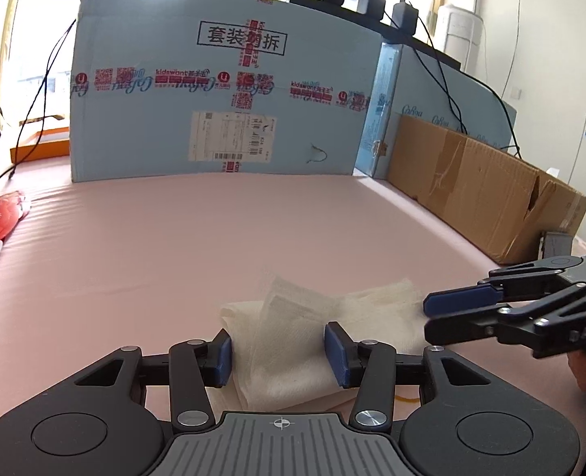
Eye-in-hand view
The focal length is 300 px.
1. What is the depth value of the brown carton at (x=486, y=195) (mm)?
353
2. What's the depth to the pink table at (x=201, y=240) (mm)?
266
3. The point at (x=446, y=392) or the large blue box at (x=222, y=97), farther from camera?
large blue box at (x=222, y=97)
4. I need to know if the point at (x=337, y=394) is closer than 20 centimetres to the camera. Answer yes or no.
yes
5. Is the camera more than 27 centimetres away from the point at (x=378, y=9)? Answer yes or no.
yes
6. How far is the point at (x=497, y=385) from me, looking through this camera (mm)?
59
